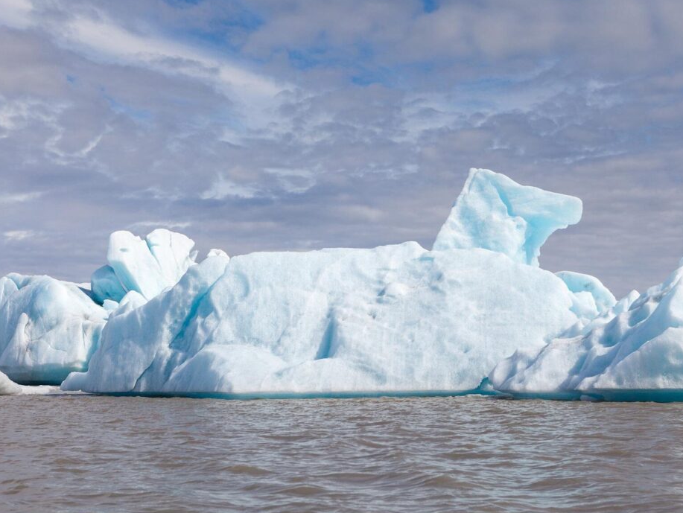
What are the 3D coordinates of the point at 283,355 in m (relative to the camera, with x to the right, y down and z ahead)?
(-1.09, 1.86, 14.09)

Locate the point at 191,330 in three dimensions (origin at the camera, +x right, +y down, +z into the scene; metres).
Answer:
(-3.05, 1.52, 15.29)

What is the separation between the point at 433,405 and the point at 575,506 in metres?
7.23

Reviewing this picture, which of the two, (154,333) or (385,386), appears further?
(154,333)

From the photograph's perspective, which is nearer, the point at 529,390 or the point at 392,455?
the point at 392,455

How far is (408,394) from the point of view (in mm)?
13427

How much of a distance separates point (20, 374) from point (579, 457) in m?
19.4

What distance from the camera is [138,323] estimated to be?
1590 centimetres

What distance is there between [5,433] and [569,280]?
44.4 ft

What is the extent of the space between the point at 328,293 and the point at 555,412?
612 cm

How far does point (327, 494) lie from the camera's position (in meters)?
4.77

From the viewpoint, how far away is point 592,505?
4333 millimetres

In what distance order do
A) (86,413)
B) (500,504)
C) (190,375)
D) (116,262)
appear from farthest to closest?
(116,262), (190,375), (86,413), (500,504)

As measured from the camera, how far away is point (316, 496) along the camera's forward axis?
474 cm

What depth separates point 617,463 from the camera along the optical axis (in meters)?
5.66

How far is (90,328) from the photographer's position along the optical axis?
21.0 meters

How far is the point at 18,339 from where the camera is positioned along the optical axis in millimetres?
21374

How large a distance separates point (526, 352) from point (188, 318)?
7112 millimetres

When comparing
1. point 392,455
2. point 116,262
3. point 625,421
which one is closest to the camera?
point 392,455

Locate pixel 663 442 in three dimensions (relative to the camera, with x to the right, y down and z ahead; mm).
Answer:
(2851, 1650, 6673)

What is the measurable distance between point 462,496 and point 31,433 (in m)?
6.02

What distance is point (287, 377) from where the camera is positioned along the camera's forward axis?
13014 mm
